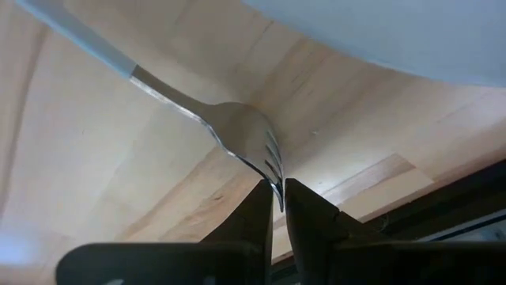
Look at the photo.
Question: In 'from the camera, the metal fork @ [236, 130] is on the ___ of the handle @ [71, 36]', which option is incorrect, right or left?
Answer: Left

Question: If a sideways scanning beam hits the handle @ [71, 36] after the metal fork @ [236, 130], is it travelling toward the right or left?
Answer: Left

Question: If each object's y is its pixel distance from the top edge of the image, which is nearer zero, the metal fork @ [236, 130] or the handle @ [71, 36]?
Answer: The handle

